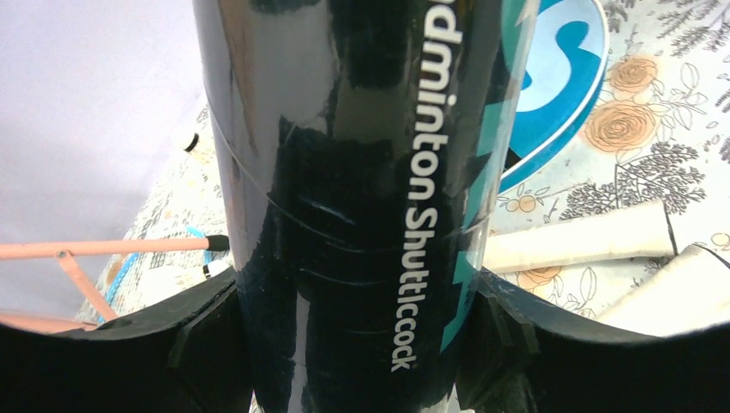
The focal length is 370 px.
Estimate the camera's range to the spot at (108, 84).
54.1 centimeters
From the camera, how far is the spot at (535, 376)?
7.4 centimeters
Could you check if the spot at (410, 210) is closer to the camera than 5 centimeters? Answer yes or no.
No
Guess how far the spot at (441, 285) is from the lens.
7.7 centimeters
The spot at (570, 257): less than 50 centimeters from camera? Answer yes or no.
Yes
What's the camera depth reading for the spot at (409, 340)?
8.0 centimeters
